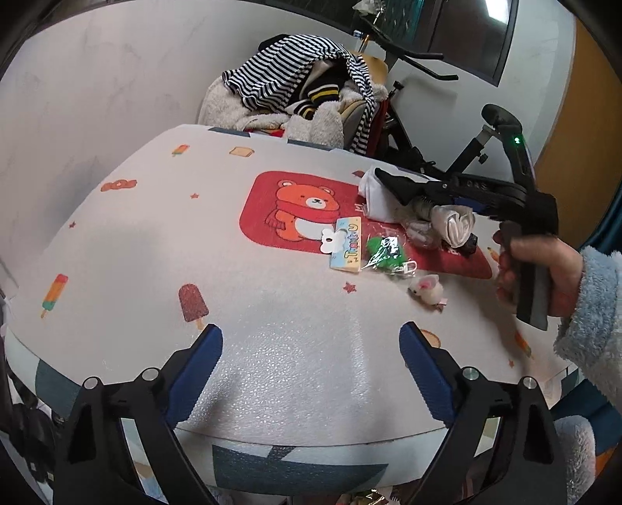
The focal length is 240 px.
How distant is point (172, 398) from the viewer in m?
0.06

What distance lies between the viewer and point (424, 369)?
0.08 metres

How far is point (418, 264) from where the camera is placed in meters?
0.27

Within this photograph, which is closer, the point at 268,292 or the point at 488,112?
the point at 268,292

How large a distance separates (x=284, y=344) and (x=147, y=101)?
959mm

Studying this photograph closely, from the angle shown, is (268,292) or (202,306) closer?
(202,306)

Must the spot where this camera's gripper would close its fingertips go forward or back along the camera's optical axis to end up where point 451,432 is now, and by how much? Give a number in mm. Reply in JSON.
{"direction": "back", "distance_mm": 86}

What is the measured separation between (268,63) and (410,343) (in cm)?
92.4

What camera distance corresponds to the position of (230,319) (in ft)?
0.57

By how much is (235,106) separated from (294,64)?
249mm

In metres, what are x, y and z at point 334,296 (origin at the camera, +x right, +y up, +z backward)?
(0.023, -0.034, -0.211)

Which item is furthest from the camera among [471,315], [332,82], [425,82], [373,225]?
[425,82]

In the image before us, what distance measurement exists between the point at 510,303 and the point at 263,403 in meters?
0.27

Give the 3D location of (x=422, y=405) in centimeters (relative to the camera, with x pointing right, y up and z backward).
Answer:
(9.1, -11.8, -14.9)

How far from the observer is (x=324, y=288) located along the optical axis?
21.6cm

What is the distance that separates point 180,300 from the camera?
0.17 meters

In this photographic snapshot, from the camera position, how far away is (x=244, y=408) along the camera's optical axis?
0.427 ft

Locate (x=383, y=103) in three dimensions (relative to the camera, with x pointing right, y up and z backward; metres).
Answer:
(0.292, 0.606, -0.765)

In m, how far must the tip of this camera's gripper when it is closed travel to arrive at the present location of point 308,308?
0.07

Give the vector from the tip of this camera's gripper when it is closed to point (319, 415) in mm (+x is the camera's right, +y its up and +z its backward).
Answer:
(7, -72, -6)

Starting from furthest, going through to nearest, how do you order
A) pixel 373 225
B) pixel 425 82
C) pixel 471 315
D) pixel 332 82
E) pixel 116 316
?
pixel 425 82, pixel 332 82, pixel 373 225, pixel 471 315, pixel 116 316

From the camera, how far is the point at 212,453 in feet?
0.34

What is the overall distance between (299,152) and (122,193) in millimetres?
330

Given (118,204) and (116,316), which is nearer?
(116,316)

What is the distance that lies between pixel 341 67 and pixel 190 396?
920 mm

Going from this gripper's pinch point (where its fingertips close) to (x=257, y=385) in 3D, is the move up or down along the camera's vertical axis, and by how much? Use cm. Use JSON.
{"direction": "down", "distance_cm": 5.2}

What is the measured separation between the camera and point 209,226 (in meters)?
0.24
